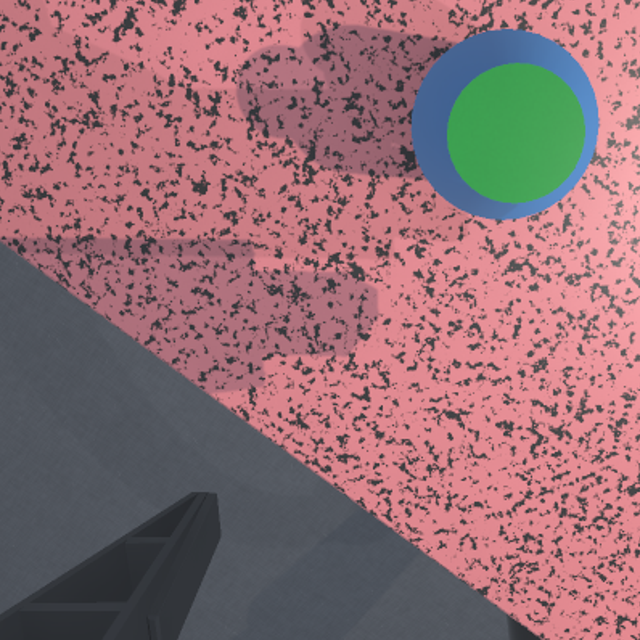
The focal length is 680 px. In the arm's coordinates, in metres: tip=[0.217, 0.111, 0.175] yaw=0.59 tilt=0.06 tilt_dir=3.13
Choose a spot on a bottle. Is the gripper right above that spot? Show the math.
Bottle: at (505, 124)
Where the gripper would land: (468, 297)
Error right in the image ≈ 0.005 m
Error up in the image ≈ 0.075 m
Image right, in the arm's axes = (cos(yaw), sin(yaw)) = (cos(0.59), sin(0.59)) = (0.831, 0.556)
Image up, in the arm's axes = (-sin(yaw), cos(yaw)) = (-0.556, 0.831)
Move = error right * image right + error up * image up = 0.005 * (0.831, 0.556) + 0.075 * (-0.556, 0.831) = (-0.038, 0.065) m
New position = tip + move = (0.217, 0.111) + (-0.038, 0.065) = (0.179, 0.176) m
Length of the move = sqrt((-0.038)^2 + 0.065^2) = 0.075 m
Lined up (within 0.02 m)? 0.075 >= 0.02, so no
